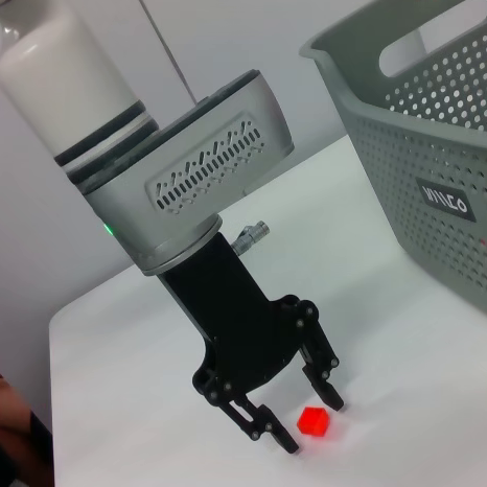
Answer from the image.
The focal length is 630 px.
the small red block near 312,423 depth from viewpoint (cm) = 41.5
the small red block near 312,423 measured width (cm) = 2.0
